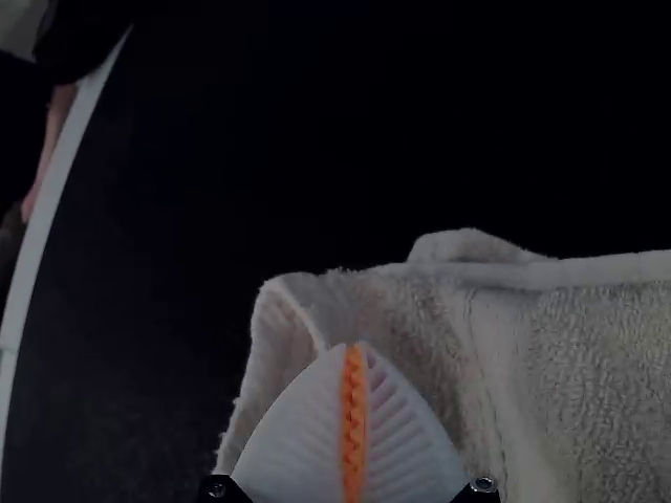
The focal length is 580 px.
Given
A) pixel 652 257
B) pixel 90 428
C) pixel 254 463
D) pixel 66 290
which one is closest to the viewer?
pixel 254 463

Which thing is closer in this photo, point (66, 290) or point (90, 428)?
point (90, 428)

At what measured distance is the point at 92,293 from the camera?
422 mm

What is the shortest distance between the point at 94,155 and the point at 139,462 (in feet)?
1.185

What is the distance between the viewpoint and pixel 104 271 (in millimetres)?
419

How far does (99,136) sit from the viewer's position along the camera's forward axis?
0.557 m

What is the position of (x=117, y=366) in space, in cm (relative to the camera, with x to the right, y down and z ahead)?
(-15.0, 6.9, 35.5)

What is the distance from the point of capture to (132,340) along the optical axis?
35.1 centimetres

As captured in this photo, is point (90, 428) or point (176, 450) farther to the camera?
point (90, 428)

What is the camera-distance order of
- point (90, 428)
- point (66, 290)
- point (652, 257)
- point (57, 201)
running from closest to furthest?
point (652, 257)
point (90, 428)
point (66, 290)
point (57, 201)

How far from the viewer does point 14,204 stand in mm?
1273

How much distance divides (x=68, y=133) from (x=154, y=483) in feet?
2.046

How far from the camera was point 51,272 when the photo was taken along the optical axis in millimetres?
520

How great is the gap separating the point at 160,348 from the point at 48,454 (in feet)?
0.640

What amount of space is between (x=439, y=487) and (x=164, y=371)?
0.244 meters

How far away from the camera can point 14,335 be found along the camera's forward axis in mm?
612

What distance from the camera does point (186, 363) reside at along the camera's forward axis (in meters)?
0.302

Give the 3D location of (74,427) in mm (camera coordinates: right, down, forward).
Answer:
(-202, 125, 377)

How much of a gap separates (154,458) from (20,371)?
318mm

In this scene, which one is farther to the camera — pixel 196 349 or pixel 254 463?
pixel 196 349

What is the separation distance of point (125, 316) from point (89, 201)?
0.621ft

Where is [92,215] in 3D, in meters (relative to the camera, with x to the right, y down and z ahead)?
(-0.228, -0.042, 0.483)

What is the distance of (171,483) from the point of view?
0.910 ft
